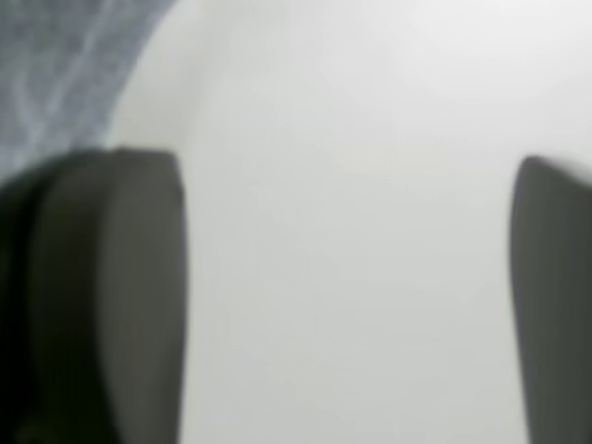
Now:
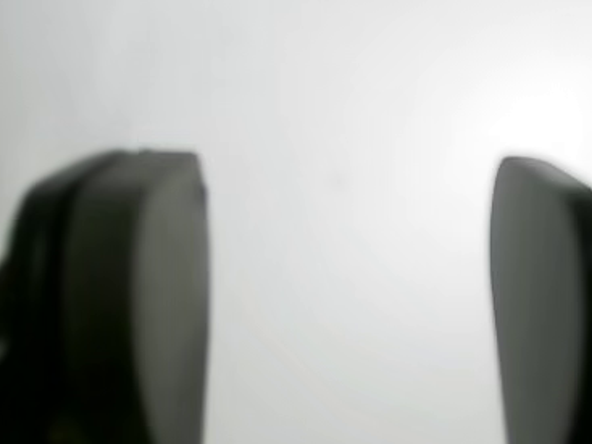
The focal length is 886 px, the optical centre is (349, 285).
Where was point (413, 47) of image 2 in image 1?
out of view
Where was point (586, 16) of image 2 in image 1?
out of view
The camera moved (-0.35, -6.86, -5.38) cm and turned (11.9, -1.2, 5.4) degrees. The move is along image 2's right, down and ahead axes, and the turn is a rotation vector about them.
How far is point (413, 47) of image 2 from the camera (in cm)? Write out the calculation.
In image 1: out of view, so can't triangulate
Depth: about 27.3 cm
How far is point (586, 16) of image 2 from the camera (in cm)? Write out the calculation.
In image 1: out of view, so can't triangulate
Depth: about 30.5 cm
